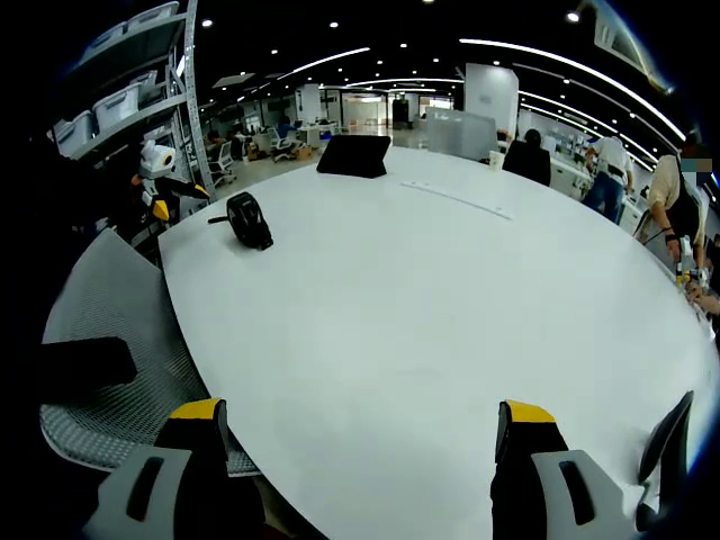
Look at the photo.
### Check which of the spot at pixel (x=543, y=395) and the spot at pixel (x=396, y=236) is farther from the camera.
The farther one is the spot at pixel (x=396, y=236).

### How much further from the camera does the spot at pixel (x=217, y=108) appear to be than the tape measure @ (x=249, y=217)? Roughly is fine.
Looks like 3460 mm.

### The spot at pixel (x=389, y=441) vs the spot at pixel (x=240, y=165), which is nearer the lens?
That's the spot at pixel (x=389, y=441).

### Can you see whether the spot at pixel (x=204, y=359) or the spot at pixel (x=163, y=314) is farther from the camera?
I'd go with the spot at pixel (x=163, y=314).

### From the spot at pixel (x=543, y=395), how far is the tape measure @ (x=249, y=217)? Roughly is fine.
roughly 461 mm

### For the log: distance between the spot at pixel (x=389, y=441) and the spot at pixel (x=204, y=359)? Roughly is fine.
Somewhere around 204 mm.

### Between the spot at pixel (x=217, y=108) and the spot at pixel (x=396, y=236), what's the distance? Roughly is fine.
Estimated: 6573 mm.

